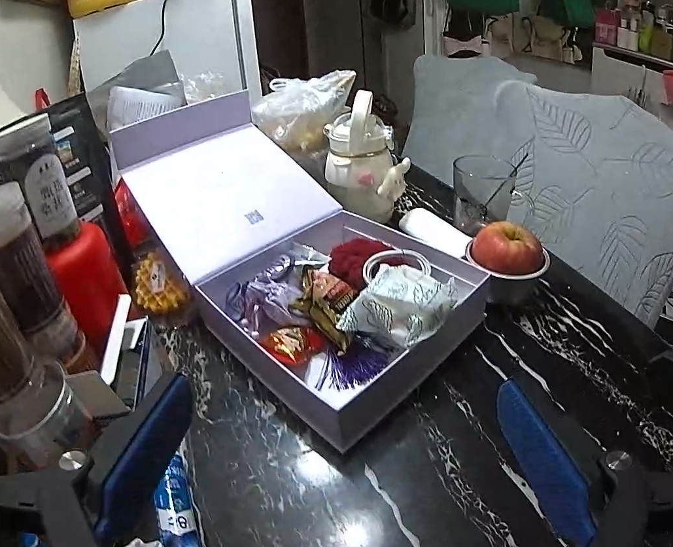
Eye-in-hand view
From the viewpoint of this photo, the open lavender box at <344, 413> is 28 cm away.
The spot at pixel <327, 219> and the apple at <507, 245> sit about 23 cm from each other.
As the crow flies, the spot at pixel <441, 0> to the purple tassel at <357, 367> is 204 cm.
Seen from the camera, of the small bowl at <517, 281> and the blue tube at <184, 540> the further one is the small bowl.
Looking through the camera, the black marbled table at <377, 508> is about 26 cm away.
Of the apple at <507, 245> and the spot at pixel <527, 40>, the camera is closer to the apple at <507, 245>.
From where the picture was taken, the cream teapot at <363, 159> is about 51 cm away.
Judging by eye, the purple tassel at <357, 367> is 37 cm from the camera.
